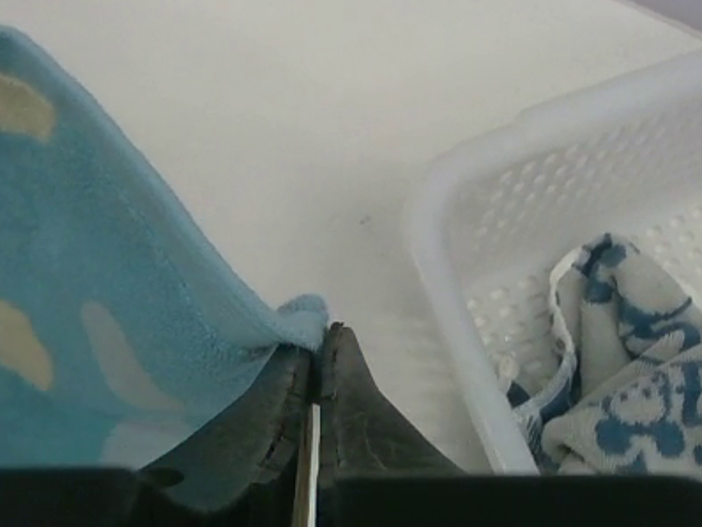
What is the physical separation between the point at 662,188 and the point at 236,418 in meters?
0.318

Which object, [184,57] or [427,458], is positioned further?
[184,57]

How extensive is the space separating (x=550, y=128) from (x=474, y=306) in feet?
0.363

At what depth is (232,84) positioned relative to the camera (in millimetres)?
357

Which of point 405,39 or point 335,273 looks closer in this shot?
point 335,273

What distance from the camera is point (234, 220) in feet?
1.110

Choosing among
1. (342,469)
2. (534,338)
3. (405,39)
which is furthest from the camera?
(405,39)

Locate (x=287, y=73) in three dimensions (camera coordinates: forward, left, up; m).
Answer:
(0.364, 0.033, 0.099)

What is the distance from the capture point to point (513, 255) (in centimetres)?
34.2

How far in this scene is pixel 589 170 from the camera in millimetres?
299

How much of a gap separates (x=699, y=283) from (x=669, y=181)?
5.8 centimetres

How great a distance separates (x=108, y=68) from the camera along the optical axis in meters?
0.349

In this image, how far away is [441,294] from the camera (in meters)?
0.238

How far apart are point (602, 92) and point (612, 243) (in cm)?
9.0

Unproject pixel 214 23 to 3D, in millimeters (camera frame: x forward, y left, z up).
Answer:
(365, 72, 126)

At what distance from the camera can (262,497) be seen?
6.6 centimetres

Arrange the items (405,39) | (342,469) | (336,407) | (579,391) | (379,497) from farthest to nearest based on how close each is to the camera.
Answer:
(405,39)
(579,391)
(336,407)
(342,469)
(379,497)

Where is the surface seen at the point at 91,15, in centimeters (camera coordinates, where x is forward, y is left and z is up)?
(35.5, 13.4, 12.8)

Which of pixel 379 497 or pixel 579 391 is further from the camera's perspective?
pixel 579 391

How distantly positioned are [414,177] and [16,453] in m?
0.222

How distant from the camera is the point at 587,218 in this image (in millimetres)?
342

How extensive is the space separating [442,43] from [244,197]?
0.142 m

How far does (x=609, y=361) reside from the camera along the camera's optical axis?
1.055 feet
